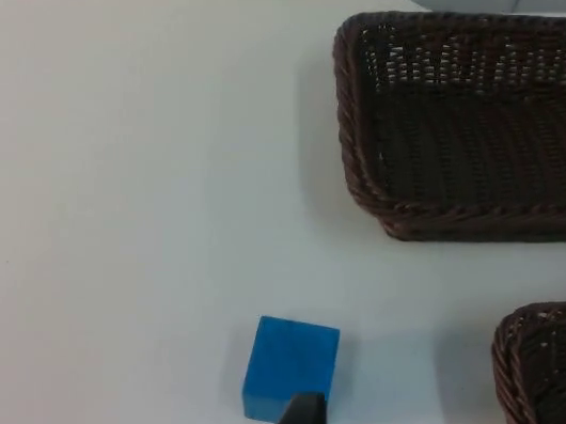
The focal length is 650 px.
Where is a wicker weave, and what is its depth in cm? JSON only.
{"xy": [489, 127], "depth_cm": 53.2}
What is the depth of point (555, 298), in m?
0.473
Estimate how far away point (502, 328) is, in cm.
38.8
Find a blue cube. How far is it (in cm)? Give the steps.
Location: (293, 352)
Edges: (248, 365), (331, 380)
Span in pixels = sqrt((331 - 248)^2 + (380 - 365)^2) = 84 px
Real span ≈ 4.8 cm
Depth = focal length * real span / span in pixels = 650 * 4.8 / 84 = 37.1 cm
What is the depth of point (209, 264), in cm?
45.8
